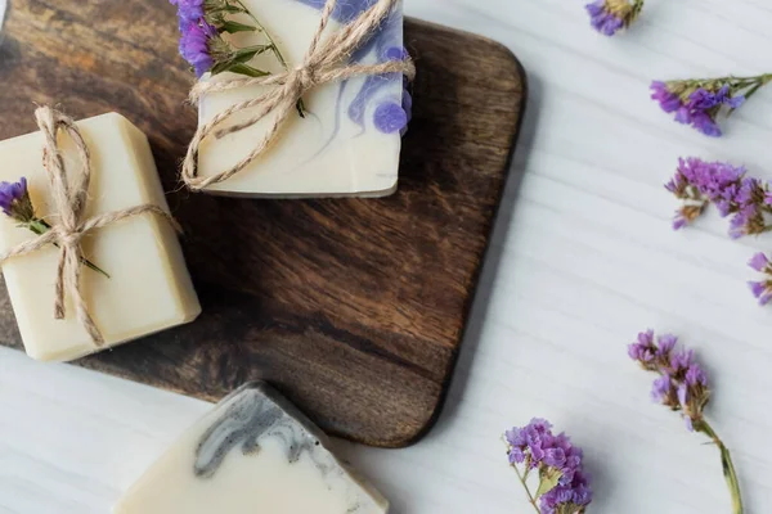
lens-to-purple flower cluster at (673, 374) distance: 47.3 centimetres
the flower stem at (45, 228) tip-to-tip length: 3.3 centimetres
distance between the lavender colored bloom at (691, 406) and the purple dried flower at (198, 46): 21.6 centimetres
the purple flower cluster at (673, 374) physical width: 1.9 centimetres
